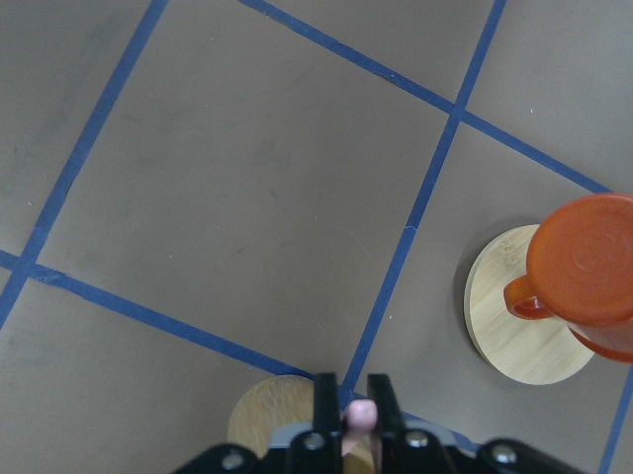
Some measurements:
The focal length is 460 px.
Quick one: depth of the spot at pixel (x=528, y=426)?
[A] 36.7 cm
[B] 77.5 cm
A
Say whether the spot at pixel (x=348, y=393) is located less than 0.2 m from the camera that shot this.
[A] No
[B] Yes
A
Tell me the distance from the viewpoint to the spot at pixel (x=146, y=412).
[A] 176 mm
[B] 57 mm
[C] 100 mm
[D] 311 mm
D
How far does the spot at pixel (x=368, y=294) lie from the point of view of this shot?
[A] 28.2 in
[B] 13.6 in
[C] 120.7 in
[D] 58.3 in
B
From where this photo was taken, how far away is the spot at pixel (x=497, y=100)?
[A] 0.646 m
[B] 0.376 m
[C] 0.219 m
B
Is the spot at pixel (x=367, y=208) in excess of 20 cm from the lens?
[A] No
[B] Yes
B
